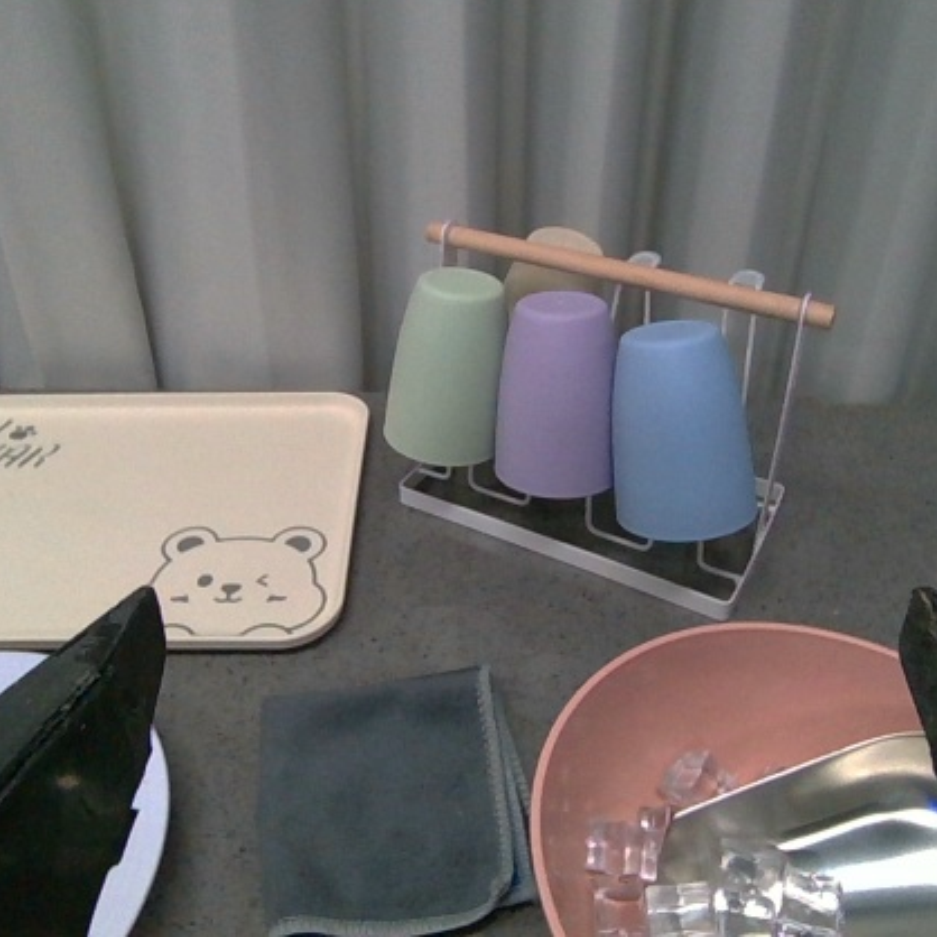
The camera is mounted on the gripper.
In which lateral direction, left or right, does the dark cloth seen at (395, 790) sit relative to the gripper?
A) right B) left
B) left
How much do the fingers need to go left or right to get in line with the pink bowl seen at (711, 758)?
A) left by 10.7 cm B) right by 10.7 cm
B) right by 10.7 cm
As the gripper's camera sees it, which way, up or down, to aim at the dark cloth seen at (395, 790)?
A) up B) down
B) down
